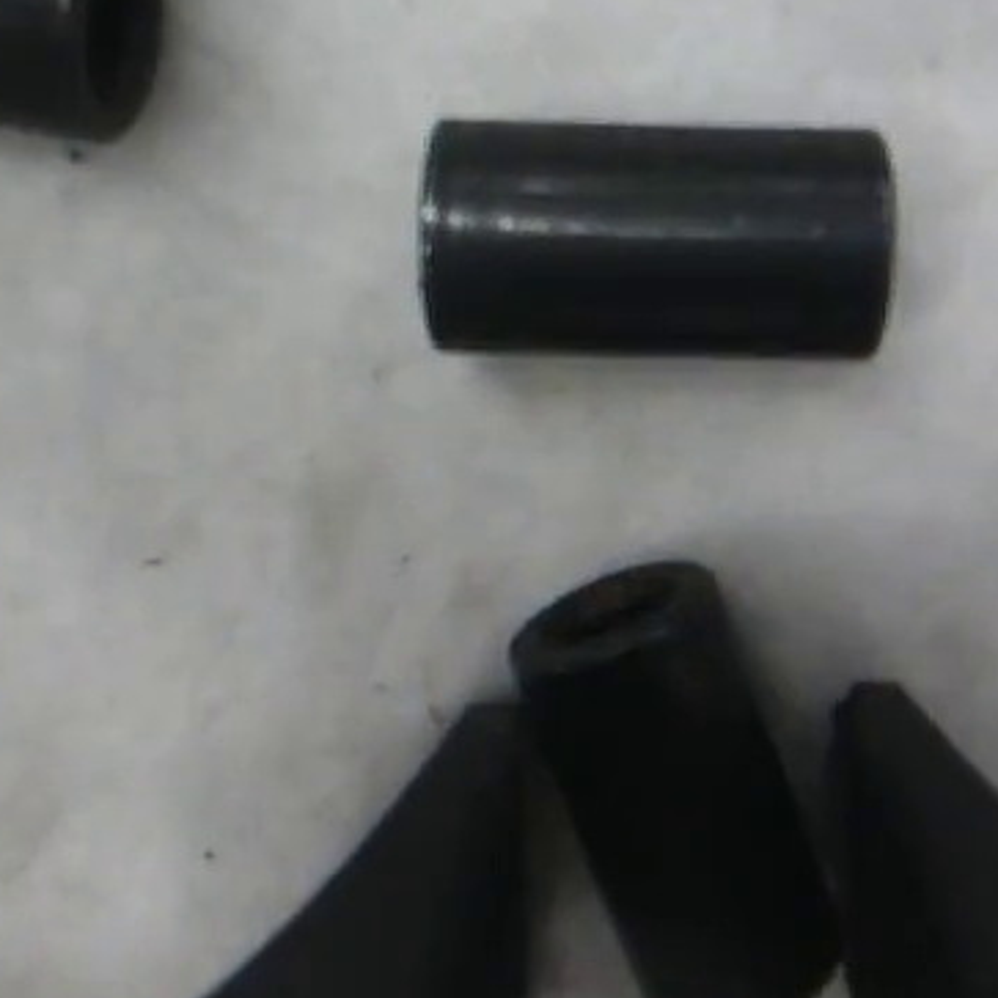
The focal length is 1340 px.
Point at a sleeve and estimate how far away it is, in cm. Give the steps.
Pixel: (677, 878)
Edges: (580, 843), (782, 762)
Apparent size = √((782 − 580)² + (843 − 762)²) = 218 px
True size ≈ 1.7 cm
Depth = focal length × true size ÷ apparent size = 1340 × 1.7 ÷ 218 = 10.4 cm
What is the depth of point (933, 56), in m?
0.102
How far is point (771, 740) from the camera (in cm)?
10.8
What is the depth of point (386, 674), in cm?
11.4
